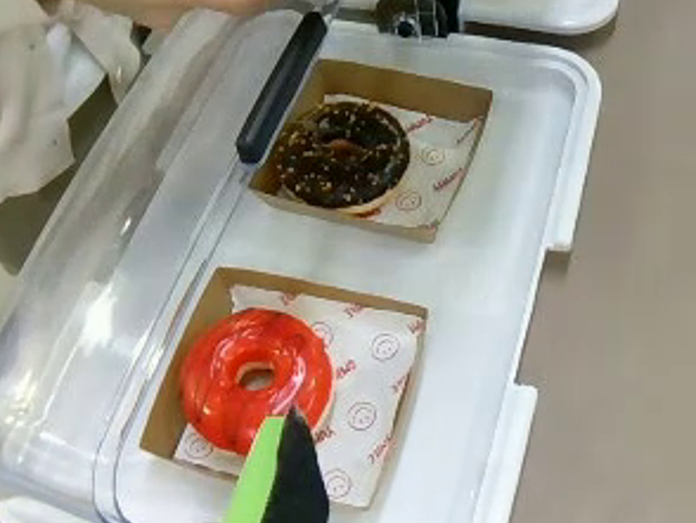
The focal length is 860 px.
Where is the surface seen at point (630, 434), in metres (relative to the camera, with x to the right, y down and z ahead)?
(0.161, 0.103, 0.474)

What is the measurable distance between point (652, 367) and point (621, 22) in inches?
12.11

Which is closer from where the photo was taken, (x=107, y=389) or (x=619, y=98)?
(x=107, y=389)

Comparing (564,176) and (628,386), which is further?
(564,176)

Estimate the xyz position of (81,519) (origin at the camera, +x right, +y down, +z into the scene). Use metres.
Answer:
(-0.154, 0.149, 0.464)

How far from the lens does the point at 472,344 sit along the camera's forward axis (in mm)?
508

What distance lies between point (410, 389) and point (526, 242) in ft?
0.414

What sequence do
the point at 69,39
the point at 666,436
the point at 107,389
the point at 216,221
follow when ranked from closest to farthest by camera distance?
the point at 666,436, the point at 107,389, the point at 216,221, the point at 69,39

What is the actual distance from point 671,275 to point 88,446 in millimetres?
381

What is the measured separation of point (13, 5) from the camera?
0.411m

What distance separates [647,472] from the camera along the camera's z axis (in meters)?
0.460

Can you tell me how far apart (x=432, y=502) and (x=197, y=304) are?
184 millimetres

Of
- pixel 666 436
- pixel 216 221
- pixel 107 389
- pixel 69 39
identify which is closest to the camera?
pixel 666 436

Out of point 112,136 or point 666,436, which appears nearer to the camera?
point 666,436

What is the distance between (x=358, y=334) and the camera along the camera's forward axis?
51.2cm

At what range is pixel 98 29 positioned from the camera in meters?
0.694

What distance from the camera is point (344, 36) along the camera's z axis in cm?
65.0

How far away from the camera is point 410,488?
0.464 meters

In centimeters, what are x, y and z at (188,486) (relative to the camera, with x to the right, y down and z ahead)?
(-9.1, 12.6, 46.5)

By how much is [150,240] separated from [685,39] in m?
0.441

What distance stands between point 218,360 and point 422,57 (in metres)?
0.284

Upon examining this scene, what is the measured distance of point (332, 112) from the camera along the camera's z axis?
593 millimetres

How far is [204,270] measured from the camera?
1.812 feet
